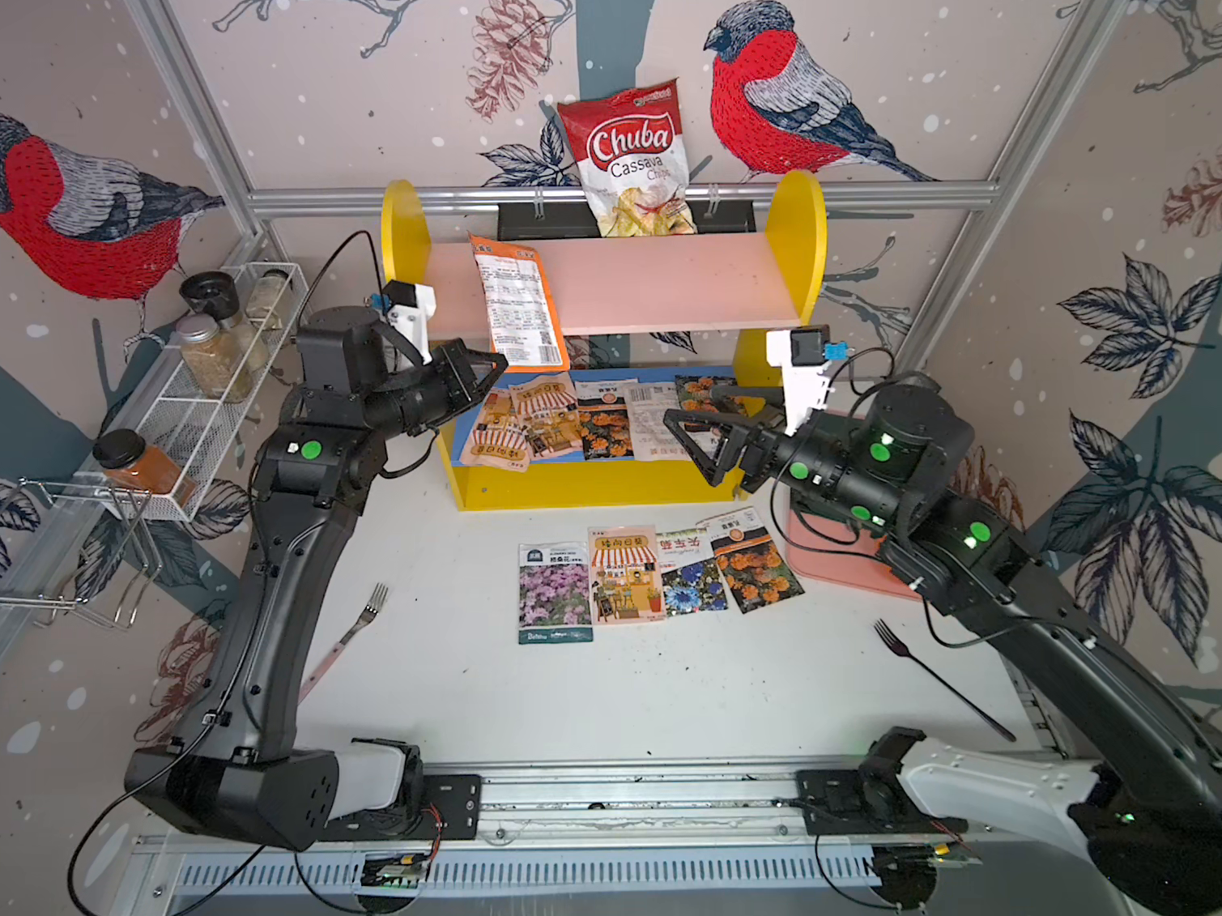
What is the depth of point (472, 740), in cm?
81.1
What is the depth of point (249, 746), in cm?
38.3
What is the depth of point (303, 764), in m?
0.412
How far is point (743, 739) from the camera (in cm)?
81.6
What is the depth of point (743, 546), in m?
0.997
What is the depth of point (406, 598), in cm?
93.6
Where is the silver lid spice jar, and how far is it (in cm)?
(211, 360), 72.8 cm
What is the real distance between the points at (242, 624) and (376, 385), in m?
0.212
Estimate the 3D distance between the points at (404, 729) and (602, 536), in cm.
41.2
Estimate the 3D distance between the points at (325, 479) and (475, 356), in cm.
22.9
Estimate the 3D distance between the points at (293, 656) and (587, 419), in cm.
59.6
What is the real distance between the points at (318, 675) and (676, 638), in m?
0.530
